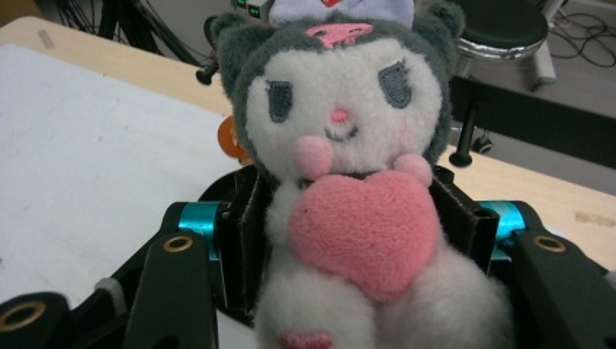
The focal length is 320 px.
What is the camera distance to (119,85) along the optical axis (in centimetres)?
43.3

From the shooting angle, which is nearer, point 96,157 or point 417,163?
point 417,163

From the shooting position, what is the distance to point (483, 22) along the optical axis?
84.1 centimetres

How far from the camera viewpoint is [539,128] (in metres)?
0.15

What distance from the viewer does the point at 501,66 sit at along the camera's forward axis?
55.39 inches

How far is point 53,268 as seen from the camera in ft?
0.96

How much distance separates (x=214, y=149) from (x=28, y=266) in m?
0.20

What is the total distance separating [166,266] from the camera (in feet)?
0.20

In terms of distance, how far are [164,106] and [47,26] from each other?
0.33 metres

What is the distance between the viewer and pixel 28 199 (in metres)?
0.33

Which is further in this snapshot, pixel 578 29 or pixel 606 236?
pixel 578 29

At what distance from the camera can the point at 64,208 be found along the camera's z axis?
0.33 meters

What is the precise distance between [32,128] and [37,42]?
21.3cm

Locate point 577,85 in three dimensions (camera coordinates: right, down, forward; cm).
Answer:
(116.6, -38.4, 135.4)

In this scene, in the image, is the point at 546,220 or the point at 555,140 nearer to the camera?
the point at 555,140

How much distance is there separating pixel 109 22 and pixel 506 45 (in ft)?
4.31

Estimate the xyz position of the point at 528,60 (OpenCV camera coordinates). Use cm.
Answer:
(100.7, -51.9, 143.0)

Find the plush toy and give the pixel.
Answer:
[349,182]
